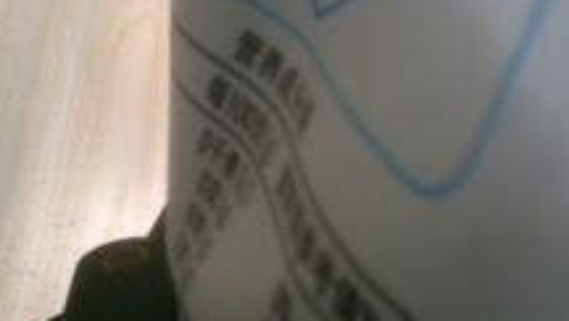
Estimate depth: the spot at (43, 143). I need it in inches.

7.0

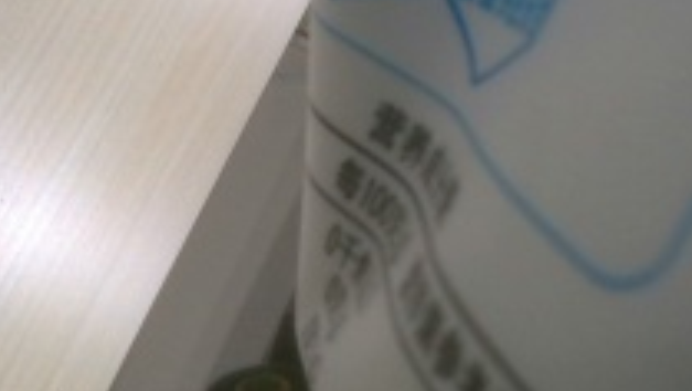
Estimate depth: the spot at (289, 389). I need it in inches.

3.5

